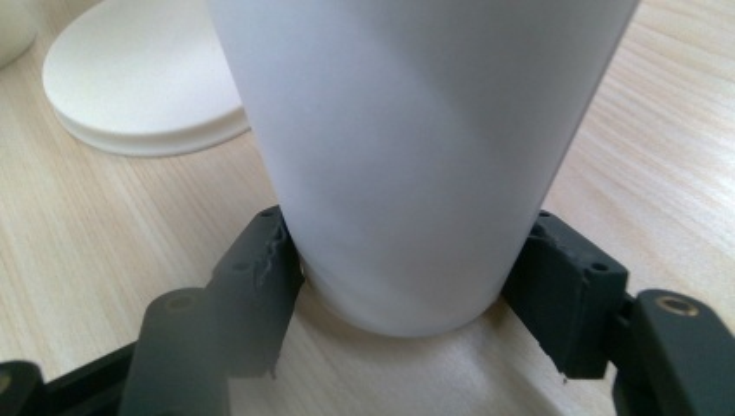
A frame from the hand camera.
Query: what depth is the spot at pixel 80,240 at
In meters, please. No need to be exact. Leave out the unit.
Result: 0.12
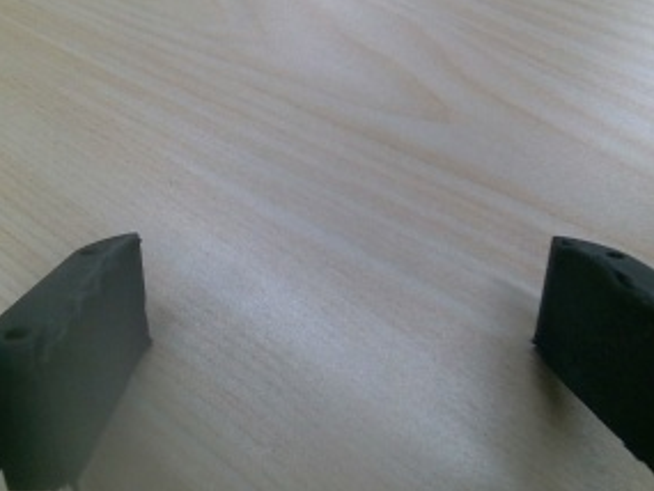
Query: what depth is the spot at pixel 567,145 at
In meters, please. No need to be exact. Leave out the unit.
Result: 0.15
